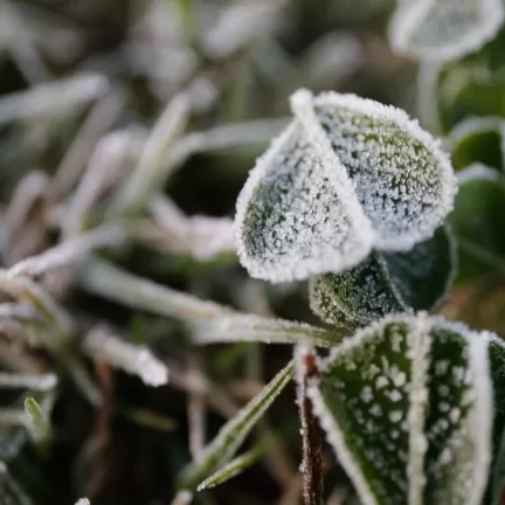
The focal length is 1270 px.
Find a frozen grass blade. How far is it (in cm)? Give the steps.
Pixel: (234, 431)
Edge pixels: (182, 488), (292, 365)
Size in pixels = √((292 − 182)² + (488 − 365)²) = 165 px
True size ≈ 1.0 cm
Distance = focal length × true size ÷ size in pixels = 1270 × 1.0 ÷ 165 = 7.7 cm
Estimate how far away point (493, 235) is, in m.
0.087
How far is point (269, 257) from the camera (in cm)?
7.0
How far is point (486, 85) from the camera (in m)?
0.094
